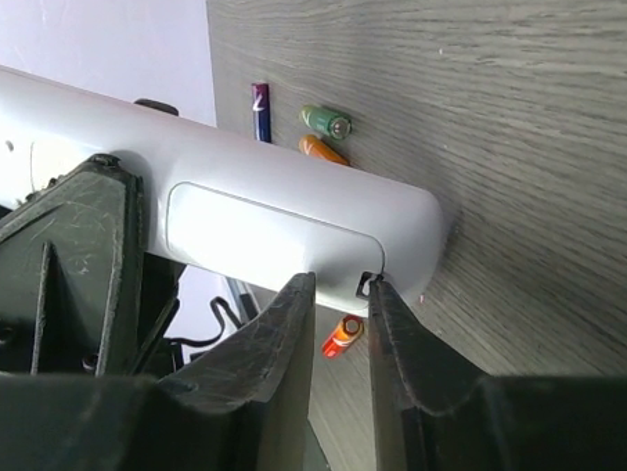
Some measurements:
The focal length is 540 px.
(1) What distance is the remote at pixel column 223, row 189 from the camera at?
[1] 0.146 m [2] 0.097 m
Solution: [1]
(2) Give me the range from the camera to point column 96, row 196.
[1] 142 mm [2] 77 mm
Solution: [1]
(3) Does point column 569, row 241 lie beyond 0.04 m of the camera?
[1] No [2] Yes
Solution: [2]
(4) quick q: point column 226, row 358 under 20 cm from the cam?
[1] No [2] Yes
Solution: [2]
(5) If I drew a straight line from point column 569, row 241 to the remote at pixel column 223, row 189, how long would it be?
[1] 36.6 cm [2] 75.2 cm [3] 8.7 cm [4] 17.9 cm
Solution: [3]
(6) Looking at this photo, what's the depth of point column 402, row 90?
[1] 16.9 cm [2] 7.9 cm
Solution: [1]
